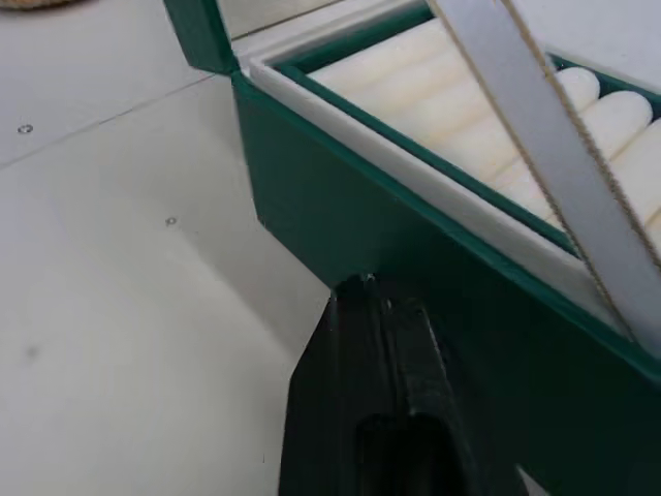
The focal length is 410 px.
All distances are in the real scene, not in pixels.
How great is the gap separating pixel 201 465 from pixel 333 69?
10.8cm

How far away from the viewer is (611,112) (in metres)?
0.11

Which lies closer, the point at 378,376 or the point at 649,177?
the point at 378,376

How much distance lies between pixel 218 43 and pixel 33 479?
0.401 feet

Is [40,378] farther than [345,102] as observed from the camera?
Yes

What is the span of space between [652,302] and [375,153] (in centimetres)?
5.5

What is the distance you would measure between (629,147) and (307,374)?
99 millimetres

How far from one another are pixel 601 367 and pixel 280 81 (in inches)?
3.60

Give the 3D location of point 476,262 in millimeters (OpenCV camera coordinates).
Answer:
(27, 3, 75)

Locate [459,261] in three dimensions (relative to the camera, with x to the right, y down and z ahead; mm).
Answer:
(25, 3, 78)

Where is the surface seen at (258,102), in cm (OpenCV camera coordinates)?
(-1.9, -3.9, 10.9)

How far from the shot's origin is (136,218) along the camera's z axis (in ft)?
0.51

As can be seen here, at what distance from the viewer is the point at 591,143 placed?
52 millimetres

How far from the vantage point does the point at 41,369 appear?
11.9 cm

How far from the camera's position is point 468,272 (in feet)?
0.26

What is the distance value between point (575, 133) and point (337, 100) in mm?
56

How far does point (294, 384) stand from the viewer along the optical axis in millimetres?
68

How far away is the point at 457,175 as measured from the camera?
0.253ft

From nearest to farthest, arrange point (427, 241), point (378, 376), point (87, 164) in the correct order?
point (378, 376)
point (427, 241)
point (87, 164)

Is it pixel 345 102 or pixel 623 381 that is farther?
pixel 345 102

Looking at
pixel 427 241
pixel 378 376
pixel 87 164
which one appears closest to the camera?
pixel 378 376

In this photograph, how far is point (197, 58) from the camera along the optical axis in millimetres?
123

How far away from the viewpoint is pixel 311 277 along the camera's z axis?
0.14 meters
